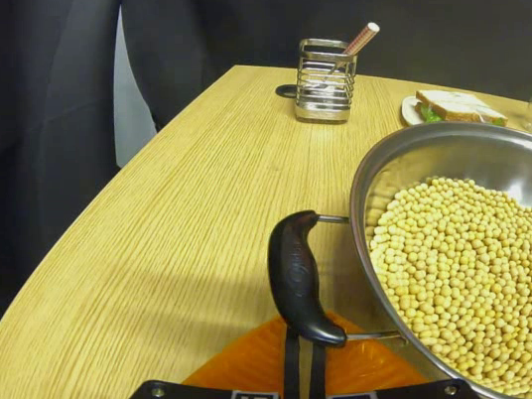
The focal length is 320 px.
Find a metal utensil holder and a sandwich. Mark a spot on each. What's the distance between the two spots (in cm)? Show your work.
Metal utensil holder: pixel (326, 68), depth ≈ 37.9 cm
Sandwich: pixel (441, 103), depth ≈ 40.1 cm
Difference across the image ≈ 16.7 cm
Depth difference = 40.1 − 37.9 = 2.2 cm
Straight-line distance = √(difference across the image² + depth difference²) = √(16.7² + 2.2²) = 16.8 cm
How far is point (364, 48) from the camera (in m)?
0.662
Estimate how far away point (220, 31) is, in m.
0.711
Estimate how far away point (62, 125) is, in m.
0.540
